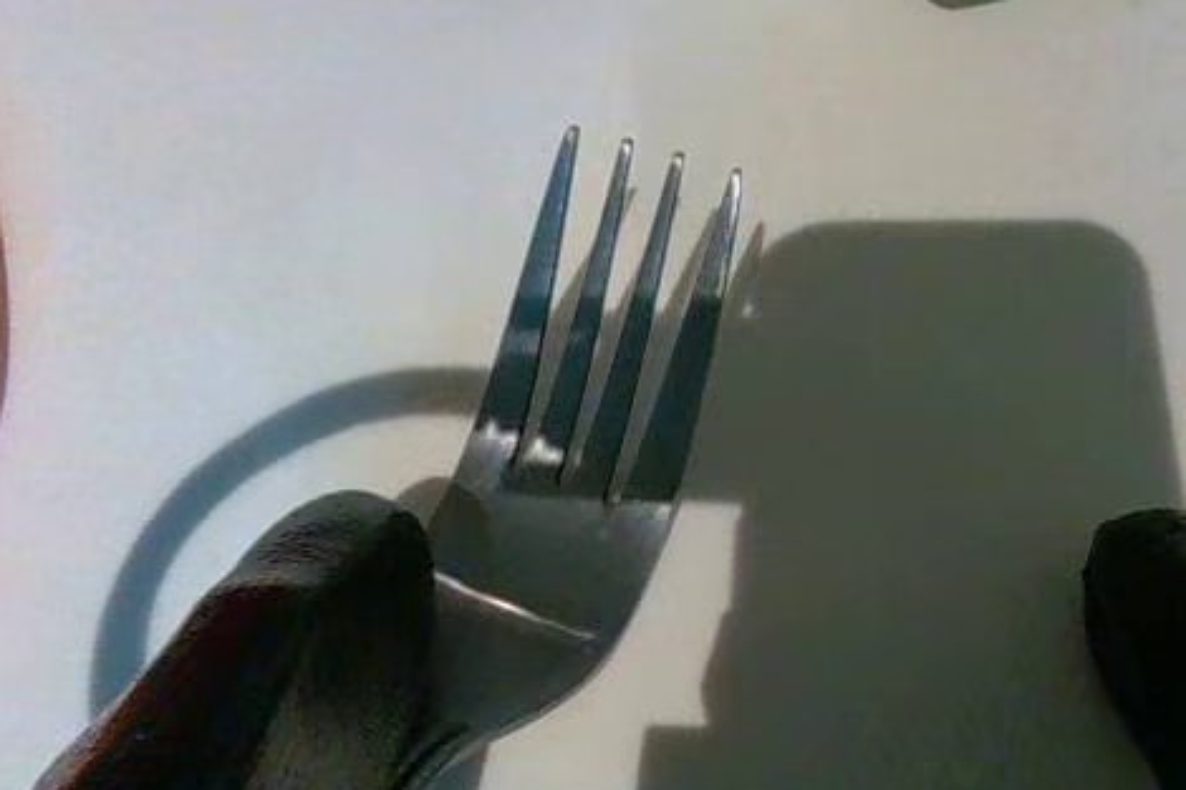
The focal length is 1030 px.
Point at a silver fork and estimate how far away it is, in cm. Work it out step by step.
Location: (548, 528)
Edge pixels: (460, 464), (667, 536)
Size in the image = sqrt((667 - 460)^2 + (536 - 464)^2) = 219 px
Real size ≈ 2.6 cm
Depth = focal length * real size / size in the image = 1030 * 2.6 / 219 = 12.2 cm
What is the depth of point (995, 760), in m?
0.100
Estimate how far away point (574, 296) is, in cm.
12.9
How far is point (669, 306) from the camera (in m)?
0.127
